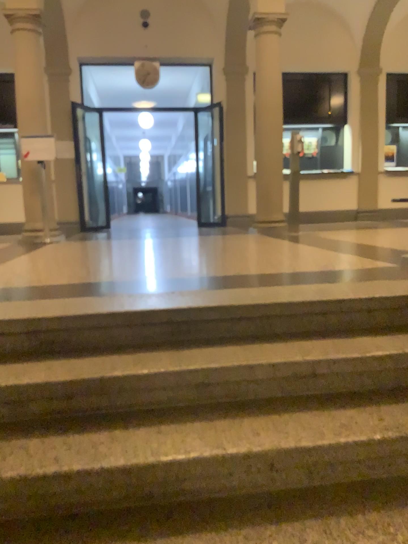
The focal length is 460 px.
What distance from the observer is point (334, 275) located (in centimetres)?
246

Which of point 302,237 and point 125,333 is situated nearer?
point 125,333

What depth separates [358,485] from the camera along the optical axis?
144 centimetres

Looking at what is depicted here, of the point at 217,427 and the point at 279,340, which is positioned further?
the point at 279,340

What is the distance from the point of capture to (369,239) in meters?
4.00

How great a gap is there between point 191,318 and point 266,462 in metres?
0.73

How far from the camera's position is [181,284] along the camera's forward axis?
2397mm

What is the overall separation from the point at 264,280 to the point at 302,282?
0.66ft

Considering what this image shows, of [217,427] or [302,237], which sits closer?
[217,427]

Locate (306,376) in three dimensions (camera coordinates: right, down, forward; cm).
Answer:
(39, 40, 177)

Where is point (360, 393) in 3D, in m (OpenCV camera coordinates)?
(0.58, 0.45, 1.72)

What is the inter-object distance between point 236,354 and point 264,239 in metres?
2.81

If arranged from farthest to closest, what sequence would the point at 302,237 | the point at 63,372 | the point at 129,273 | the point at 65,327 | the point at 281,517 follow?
the point at 302,237, the point at 129,273, the point at 65,327, the point at 63,372, the point at 281,517

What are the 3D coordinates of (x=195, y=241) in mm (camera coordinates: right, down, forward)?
(-79, -293, 4473)

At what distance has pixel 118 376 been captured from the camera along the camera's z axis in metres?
1.66

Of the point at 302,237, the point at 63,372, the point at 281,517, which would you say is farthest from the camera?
the point at 302,237

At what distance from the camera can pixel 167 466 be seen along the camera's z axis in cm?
138

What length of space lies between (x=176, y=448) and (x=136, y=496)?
7.1 inches

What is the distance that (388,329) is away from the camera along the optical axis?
2.03 metres

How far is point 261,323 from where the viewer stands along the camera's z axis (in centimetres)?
205

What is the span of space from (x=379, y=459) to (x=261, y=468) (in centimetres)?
39

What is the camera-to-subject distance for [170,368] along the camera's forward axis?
66.3 inches

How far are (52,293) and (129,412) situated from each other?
92cm
